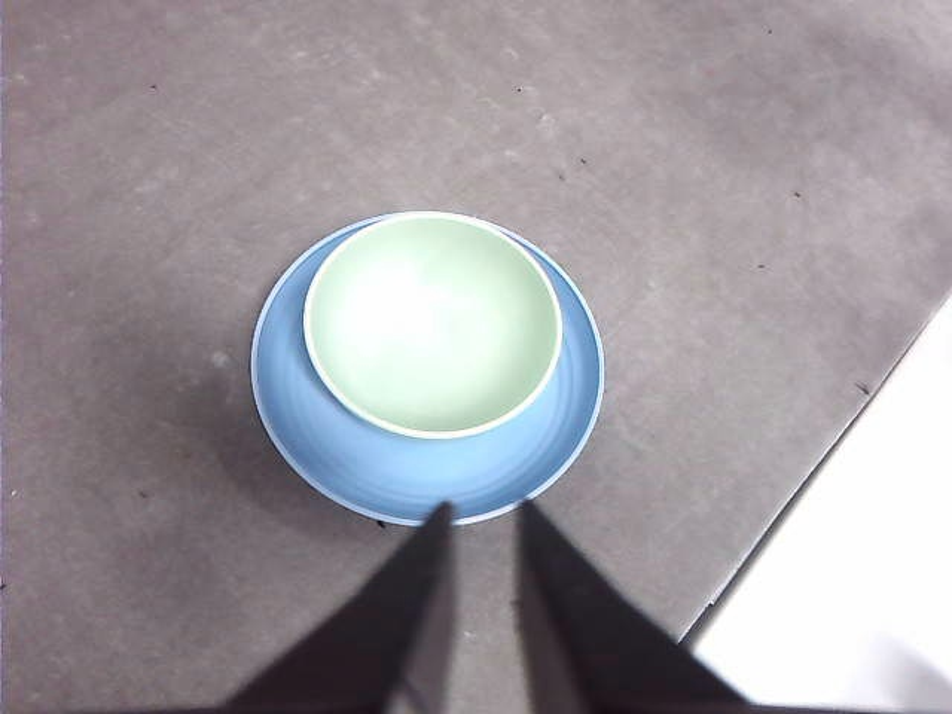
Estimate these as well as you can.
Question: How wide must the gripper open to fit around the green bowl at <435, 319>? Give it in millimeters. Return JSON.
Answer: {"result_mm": 145}

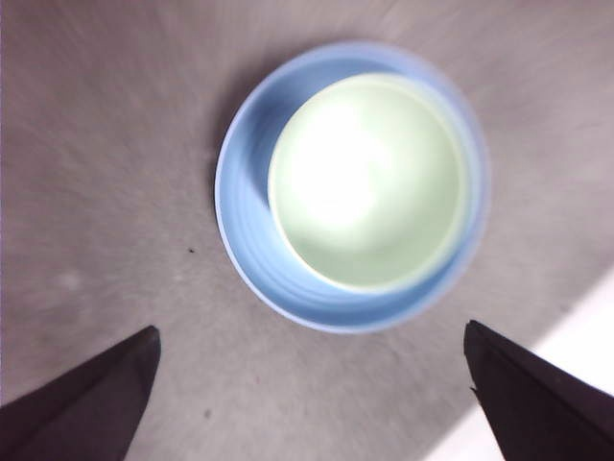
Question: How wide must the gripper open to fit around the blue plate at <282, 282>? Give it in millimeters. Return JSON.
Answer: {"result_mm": 222}

